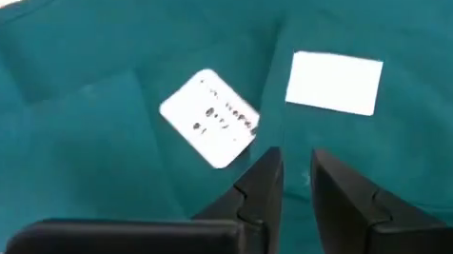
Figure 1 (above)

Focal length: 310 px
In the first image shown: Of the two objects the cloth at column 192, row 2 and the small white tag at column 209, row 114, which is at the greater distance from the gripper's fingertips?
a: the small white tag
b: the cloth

b

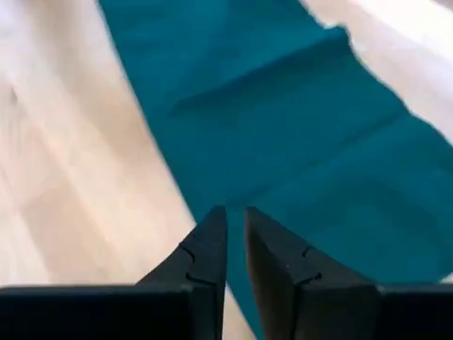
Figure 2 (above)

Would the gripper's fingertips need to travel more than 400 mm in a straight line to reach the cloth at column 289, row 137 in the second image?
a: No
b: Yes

a

